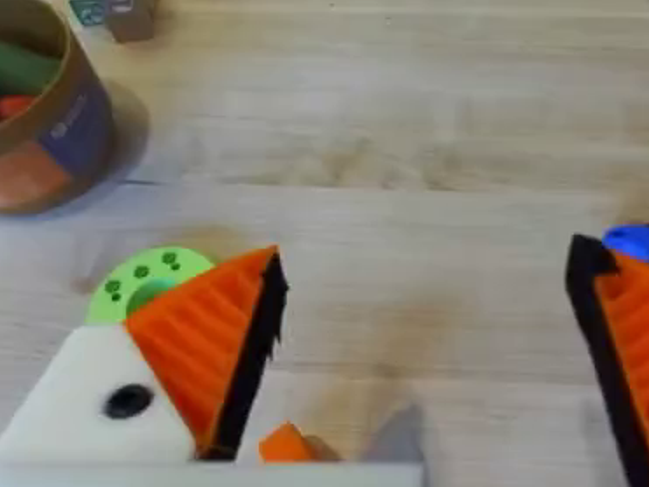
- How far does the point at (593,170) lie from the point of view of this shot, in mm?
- Roughly 454 mm
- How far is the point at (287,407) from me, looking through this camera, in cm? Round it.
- Roughly 41 cm
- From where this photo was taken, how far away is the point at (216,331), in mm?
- Roughly 149 mm
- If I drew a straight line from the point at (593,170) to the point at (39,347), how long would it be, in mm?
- Roughly 404 mm
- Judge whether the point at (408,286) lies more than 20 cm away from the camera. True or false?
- True
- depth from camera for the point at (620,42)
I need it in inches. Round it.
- Roughly 20 in
